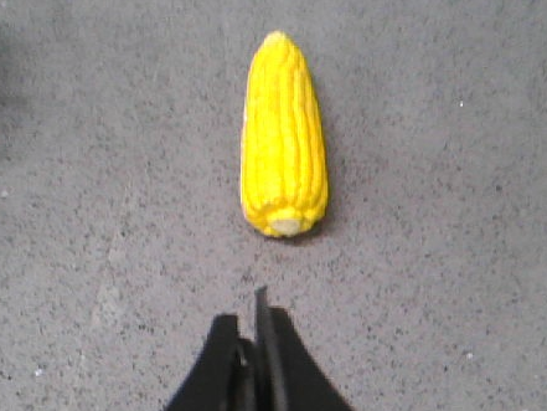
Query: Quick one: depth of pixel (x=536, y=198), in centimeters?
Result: 38.5 cm.
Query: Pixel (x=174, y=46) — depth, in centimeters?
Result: 49.4 cm.
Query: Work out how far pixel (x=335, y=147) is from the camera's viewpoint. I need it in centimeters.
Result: 41.7 cm.
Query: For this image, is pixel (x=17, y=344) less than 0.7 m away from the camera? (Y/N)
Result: Y.
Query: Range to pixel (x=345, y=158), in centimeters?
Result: 41.0 cm.
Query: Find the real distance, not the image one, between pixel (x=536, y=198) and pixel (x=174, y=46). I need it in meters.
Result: 0.293 m.
